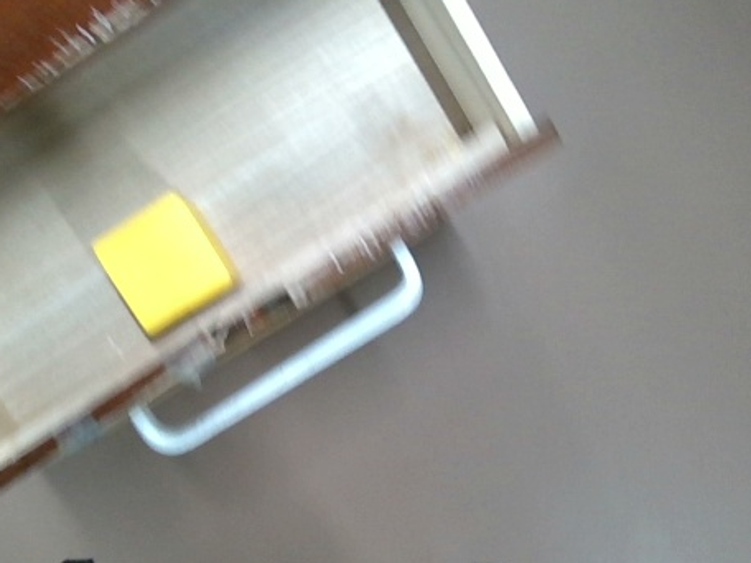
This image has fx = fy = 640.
How wide does the hand have to open to take the block?
Options: 9 cm | 5 cm | 2 cm | 3 cm
5 cm
